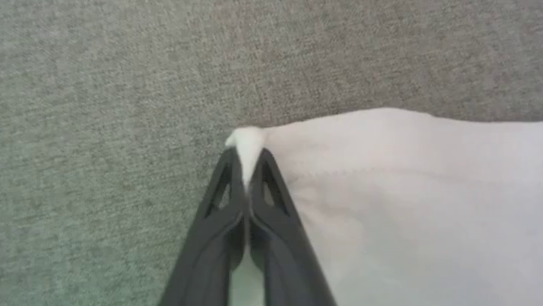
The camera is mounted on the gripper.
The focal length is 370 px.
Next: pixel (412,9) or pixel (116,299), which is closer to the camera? Pixel (116,299).
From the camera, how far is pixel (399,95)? 12.0 centimetres.
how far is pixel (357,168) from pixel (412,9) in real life 6.2 centimetres.
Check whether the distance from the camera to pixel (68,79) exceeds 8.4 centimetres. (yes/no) Yes.
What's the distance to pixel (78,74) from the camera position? 11.2 centimetres.
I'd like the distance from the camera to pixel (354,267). 11.2 centimetres.
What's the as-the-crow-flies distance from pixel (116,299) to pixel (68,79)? 6.8 centimetres.
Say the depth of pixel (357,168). 11.4 centimetres.
